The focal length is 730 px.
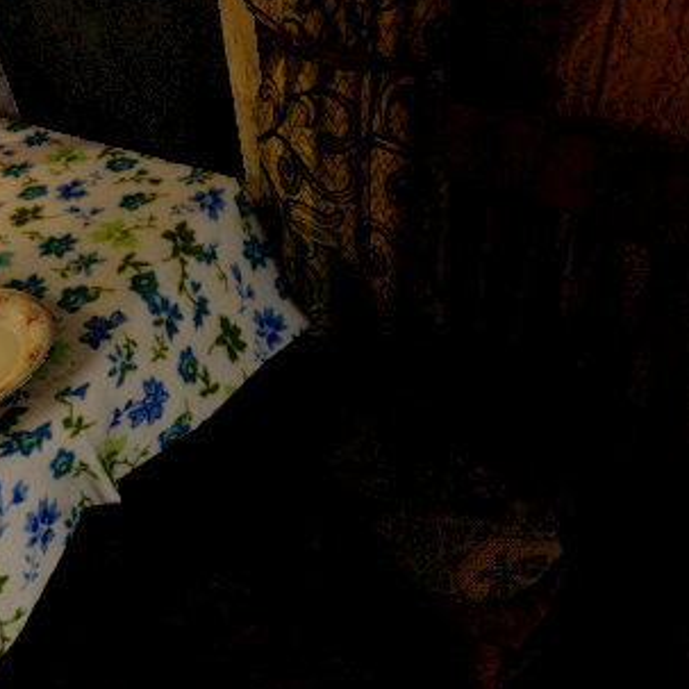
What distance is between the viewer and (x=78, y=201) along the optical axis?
1.43m

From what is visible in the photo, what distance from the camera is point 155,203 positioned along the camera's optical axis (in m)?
1.41

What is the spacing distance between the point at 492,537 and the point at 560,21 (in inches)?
31.1

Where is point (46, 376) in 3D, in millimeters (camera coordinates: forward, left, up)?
(1074, 463, -49)

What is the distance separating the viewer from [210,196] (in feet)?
4.65

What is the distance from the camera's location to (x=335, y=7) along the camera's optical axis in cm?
115

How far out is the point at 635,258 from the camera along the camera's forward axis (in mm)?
1332

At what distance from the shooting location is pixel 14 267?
1.28 meters

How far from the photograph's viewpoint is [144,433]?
1.21m

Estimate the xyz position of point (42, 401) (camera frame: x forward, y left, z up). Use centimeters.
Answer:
(104, 45, -8)

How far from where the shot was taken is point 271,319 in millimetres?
1530

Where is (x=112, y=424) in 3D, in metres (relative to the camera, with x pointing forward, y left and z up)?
(1.14, 0.38, -0.13)

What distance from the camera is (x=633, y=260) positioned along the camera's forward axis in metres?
1.34
